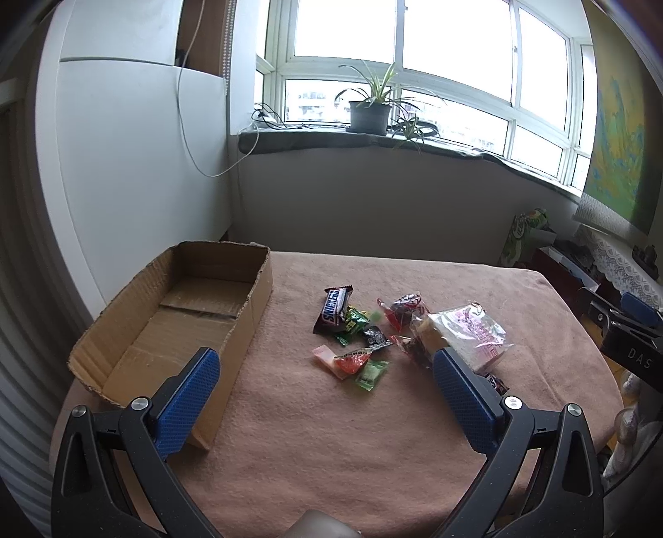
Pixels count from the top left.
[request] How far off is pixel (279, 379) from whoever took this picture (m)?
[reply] 0.242
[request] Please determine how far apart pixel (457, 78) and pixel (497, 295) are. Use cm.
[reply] 160.1
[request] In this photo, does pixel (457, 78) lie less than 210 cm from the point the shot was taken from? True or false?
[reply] true
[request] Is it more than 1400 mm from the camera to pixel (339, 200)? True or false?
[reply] false
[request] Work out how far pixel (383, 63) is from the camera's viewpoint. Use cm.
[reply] 108.7
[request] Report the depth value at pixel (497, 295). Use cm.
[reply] 37.8
